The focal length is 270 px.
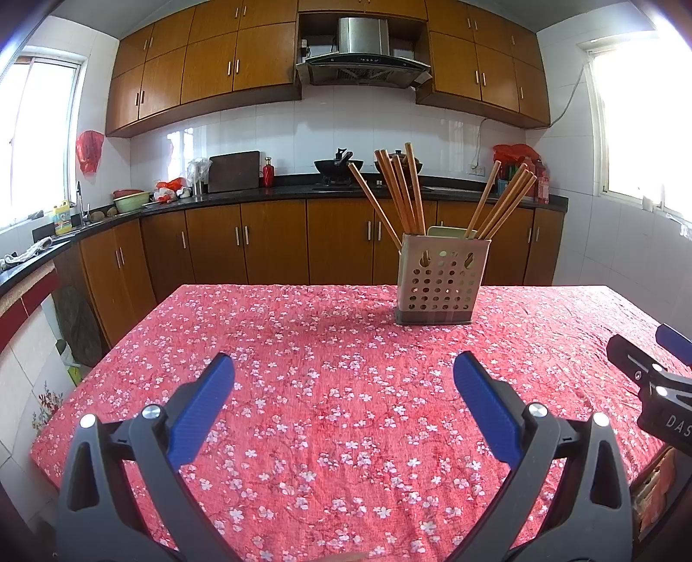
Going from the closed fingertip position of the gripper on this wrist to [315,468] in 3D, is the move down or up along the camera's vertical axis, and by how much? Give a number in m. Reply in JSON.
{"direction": "down", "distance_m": 0.120}

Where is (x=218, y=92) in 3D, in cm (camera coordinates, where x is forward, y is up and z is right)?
(123.4, 121.4, -81.2)

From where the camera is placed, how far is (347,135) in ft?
5.705

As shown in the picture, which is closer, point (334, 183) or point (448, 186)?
point (334, 183)

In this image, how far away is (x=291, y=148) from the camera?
175.0cm

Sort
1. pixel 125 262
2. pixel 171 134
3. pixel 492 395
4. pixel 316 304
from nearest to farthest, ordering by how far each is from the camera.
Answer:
1. pixel 492 395
2. pixel 316 304
3. pixel 125 262
4. pixel 171 134

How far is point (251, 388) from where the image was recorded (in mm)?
266

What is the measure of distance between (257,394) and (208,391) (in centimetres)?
20.2

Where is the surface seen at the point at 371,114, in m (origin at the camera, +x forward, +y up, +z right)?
(1.686, 1.244, 0.197)

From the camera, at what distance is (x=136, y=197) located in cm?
148.2

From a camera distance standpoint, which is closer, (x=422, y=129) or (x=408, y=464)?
(x=408, y=464)

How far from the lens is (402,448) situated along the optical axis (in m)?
0.199

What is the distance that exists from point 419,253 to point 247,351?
0.266 m

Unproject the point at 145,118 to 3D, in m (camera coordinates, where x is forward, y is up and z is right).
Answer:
(1.219, 1.182, -1.440)

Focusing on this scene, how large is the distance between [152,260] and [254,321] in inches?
60.73

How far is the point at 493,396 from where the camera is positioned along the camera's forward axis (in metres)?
0.074

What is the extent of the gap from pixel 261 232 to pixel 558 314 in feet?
4.575

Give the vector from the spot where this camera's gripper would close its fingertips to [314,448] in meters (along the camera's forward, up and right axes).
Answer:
(0.070, -0.112, -0.027)

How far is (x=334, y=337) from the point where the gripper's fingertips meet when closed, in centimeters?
24.2

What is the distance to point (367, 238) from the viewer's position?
147.8 centimetres

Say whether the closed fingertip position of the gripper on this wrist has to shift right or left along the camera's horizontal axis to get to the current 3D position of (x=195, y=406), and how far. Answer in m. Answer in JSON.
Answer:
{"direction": "left", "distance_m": 0.049}

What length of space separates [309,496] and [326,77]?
2021 millimetres

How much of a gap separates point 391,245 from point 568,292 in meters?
1.077

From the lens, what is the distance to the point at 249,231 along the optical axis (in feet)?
4.630

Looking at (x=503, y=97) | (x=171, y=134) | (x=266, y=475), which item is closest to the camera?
(x=266, y=475)

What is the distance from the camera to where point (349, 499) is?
0.154m
